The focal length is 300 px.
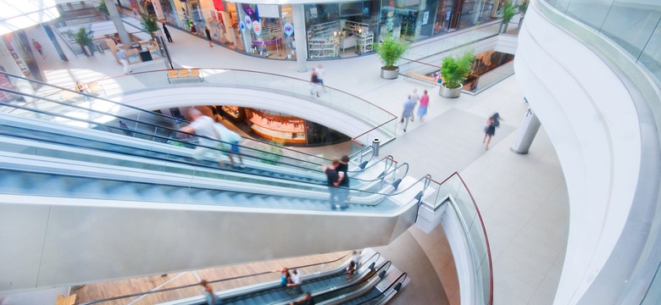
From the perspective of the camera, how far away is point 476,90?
1218cm

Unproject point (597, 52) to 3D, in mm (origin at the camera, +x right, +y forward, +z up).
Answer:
(3638, 4125, 1366)

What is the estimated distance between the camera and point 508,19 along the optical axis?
61.1 feet

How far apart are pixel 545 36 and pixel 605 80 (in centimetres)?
269

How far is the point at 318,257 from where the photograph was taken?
10273mm

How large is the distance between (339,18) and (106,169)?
14.5m

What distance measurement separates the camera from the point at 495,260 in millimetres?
5836

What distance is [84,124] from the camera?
393 cm

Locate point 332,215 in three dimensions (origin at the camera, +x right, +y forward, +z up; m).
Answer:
(0.04, 5.63, -1.17)

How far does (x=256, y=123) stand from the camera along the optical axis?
16.5 metres

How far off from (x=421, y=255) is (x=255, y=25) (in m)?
13.2

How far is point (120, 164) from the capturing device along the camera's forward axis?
144 inches

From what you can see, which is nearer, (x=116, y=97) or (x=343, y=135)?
(x=116, y=97)

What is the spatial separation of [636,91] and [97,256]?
19.2ft

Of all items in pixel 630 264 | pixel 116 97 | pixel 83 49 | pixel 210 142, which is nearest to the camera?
pixel 630 264

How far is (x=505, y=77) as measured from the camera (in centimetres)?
1361

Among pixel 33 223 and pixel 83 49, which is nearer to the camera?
pixel 33 223

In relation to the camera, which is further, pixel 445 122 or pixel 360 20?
pixel 360 20

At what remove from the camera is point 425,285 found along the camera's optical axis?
921 cm

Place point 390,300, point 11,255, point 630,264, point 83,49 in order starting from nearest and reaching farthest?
1. point 630,264
2. point 11,255
3. point 390,300
4. point 83,49

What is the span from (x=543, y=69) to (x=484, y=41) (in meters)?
14.5

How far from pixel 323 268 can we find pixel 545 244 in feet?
17.8

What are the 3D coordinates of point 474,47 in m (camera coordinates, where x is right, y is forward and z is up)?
(8.33, 17.47, 6.08)
